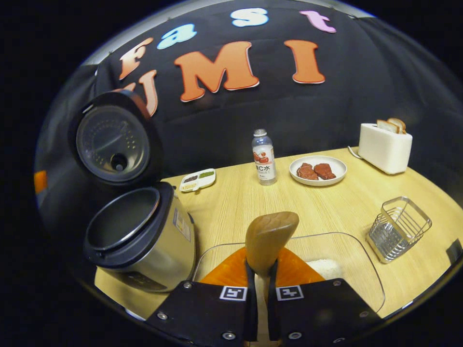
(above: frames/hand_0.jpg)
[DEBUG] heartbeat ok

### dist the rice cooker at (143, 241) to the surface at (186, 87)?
~27.0 inches

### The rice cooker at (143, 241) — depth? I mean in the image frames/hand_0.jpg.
~6.1 inches

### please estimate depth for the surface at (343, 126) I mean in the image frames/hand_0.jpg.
~22.5 inches

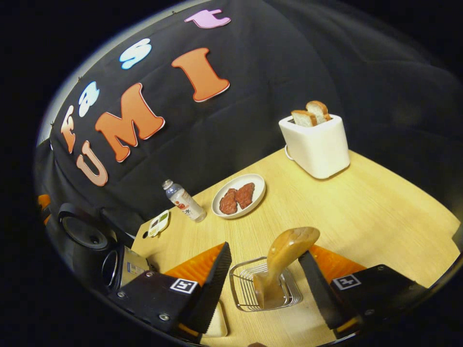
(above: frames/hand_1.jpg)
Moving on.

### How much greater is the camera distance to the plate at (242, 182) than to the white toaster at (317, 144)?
~10.6 inches

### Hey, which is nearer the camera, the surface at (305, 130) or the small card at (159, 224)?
the surface at (305, 130)

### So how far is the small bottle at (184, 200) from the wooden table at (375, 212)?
~20.4 inches

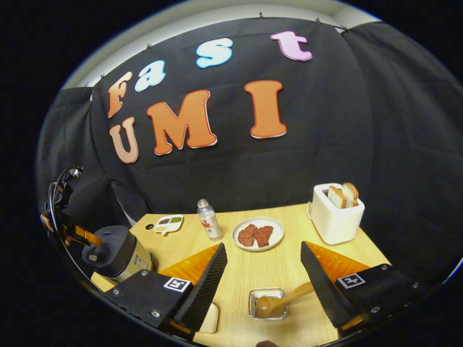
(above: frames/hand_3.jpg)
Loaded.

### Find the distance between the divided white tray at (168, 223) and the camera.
~29.0 inches

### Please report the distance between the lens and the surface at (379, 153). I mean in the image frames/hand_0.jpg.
~13.3 inches

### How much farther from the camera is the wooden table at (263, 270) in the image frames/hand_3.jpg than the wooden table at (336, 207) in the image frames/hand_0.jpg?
2.7 inches

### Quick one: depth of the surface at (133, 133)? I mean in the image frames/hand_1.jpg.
~23.4 inches

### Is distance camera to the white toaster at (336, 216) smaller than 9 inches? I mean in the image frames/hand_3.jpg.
nope

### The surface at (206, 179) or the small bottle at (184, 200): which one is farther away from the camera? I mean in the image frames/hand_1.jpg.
the surface at (206, 179)

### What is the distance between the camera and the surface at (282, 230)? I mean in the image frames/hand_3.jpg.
~19.9 inches

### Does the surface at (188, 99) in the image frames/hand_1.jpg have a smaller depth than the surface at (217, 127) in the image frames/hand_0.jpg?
yep

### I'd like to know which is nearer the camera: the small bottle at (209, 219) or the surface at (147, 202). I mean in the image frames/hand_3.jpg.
the small bottle at (209, 219)

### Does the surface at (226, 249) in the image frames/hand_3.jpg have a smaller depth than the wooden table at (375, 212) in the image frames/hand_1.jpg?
nope

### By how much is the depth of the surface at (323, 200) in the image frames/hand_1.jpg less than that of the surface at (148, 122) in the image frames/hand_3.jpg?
15.3 inches

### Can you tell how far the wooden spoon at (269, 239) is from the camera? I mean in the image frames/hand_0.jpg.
~3.1 inches

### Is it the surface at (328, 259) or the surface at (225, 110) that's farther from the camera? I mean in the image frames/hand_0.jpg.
the surface at (225, 110)

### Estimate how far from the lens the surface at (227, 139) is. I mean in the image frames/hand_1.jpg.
~25.5 inches

